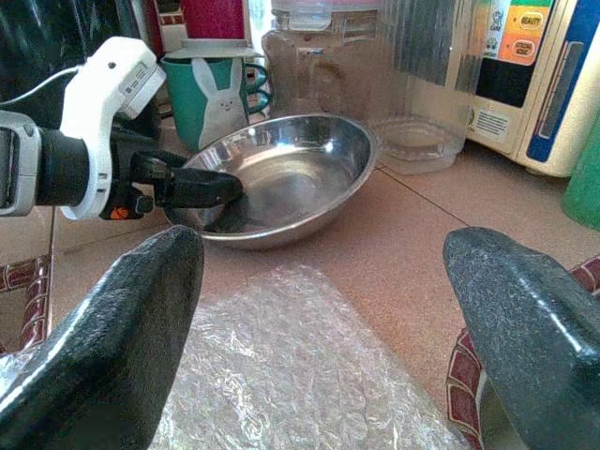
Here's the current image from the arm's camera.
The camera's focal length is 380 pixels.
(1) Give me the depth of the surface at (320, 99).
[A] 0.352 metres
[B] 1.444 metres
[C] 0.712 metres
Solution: A
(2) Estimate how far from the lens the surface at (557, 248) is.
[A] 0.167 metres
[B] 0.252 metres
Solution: B
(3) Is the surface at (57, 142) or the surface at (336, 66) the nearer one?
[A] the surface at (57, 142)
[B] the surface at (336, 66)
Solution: A
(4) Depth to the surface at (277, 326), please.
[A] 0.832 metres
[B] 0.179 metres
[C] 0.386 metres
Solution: B
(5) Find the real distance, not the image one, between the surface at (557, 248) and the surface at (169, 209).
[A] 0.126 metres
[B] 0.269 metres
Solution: B
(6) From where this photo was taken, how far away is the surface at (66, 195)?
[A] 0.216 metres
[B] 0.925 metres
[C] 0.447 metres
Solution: A
